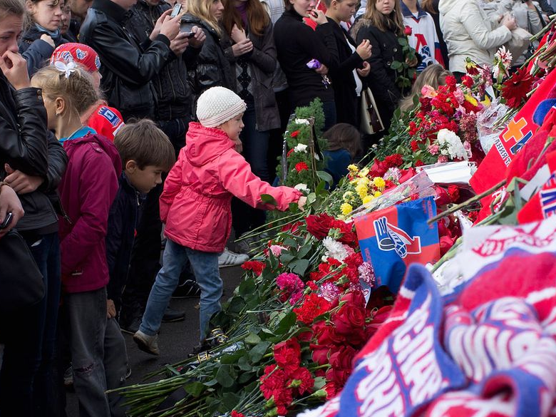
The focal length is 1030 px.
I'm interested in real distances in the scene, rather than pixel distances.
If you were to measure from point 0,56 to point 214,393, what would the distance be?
152 cm

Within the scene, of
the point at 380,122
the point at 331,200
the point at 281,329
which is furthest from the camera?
the point at 380,122

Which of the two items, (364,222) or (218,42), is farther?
(218,42)

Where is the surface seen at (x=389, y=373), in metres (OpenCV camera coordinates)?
(0.16, 0.24, 1.47)

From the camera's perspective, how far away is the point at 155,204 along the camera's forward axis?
6812mm

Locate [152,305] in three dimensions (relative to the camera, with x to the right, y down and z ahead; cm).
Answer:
(-72, 56, 591)

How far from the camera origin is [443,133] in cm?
452

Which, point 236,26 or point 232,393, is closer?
point 232,393

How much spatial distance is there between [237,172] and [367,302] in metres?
2.81

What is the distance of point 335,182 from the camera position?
7.47 m

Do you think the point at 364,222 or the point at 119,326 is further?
the point at 119,326

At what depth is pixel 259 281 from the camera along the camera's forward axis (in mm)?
4881

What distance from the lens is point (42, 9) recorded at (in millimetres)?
6769

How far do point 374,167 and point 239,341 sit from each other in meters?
1.10

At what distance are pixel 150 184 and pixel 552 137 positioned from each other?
3.34 metres

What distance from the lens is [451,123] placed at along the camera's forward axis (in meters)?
4.97

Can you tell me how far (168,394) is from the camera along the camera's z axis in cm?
467

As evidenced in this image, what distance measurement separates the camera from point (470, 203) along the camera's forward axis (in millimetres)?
2653

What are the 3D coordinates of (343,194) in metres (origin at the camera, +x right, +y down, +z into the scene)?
(0.30, -0.06, 4.73)

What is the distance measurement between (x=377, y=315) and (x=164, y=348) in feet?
11.9

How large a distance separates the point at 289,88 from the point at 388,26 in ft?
4.47

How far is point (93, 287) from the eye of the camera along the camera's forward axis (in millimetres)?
4613

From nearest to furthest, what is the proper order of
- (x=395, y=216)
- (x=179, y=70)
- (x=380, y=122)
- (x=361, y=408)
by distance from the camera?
(x=361, y=408)
(x=395, y=216)
(x=179, y=70)
(x=380, y=122)
